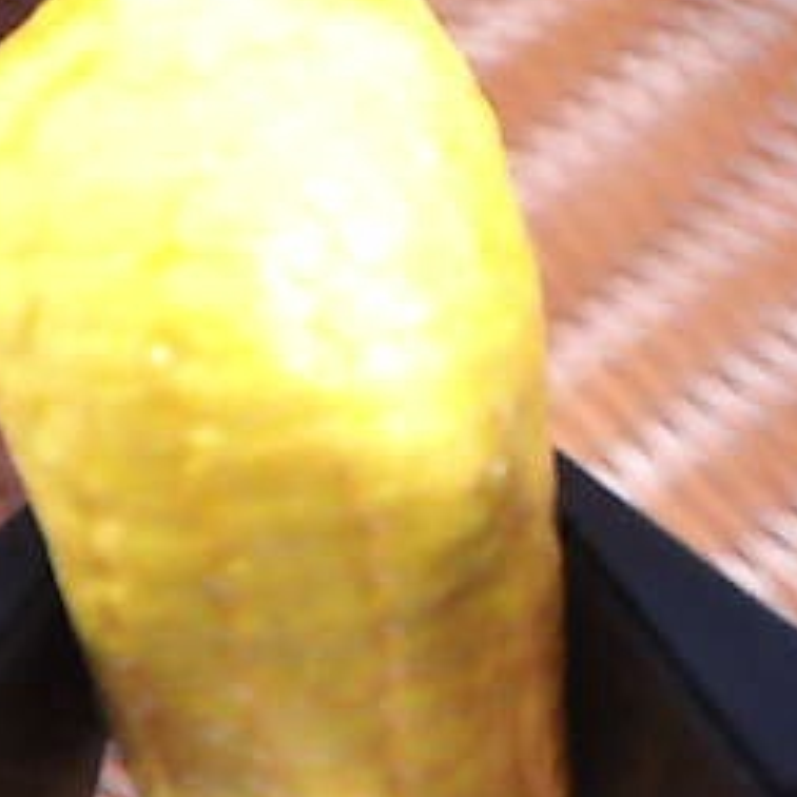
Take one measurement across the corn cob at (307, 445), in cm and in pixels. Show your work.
Actual size ≈ 4.0 cm
Opposite edges: (19, 475), (545, 422)
Size in pixels = √((545 − 19)² + (475 − 422)²) = 529 px
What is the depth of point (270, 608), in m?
0.104
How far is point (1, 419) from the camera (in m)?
0.106
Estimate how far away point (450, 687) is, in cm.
11.1
